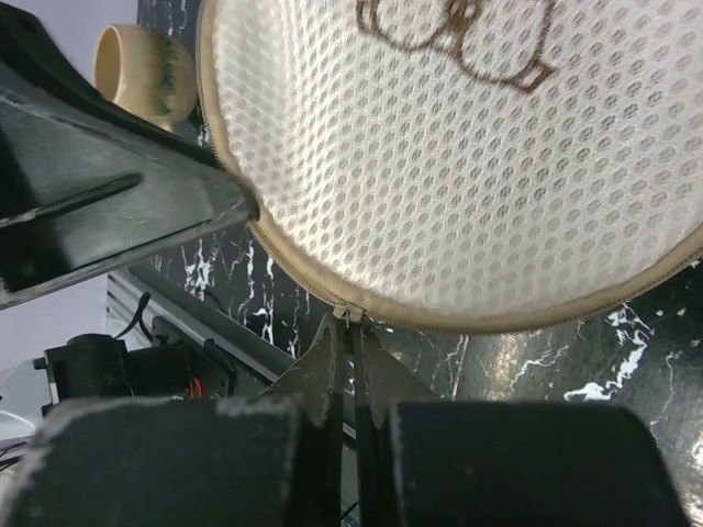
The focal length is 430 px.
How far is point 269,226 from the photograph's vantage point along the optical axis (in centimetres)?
13.7

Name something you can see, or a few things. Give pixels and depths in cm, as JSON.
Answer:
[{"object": "bag", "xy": [460, 165], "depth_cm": 12.7}]

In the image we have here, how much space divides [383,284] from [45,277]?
0.11 metres

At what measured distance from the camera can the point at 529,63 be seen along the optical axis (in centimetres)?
11.5

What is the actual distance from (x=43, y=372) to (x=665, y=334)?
0.49 metres

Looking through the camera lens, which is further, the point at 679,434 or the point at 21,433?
the point at 21,433

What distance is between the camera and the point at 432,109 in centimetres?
12.5

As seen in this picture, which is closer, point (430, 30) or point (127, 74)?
point (430, 30)

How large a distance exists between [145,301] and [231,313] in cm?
20.5

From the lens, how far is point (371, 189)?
0.13 meters

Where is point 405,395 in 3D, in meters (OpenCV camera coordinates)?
(0.009, 0.023, 0.079)

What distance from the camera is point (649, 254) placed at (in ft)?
0.38

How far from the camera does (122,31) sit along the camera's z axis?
1.371 ft

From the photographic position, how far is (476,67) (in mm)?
119

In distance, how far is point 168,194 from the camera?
131 mm

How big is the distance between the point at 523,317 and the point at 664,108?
0.07 meters

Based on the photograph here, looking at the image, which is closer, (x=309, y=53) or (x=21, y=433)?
(x=309, y=53)

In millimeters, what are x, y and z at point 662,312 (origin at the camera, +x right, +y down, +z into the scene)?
(144, 21, 199)
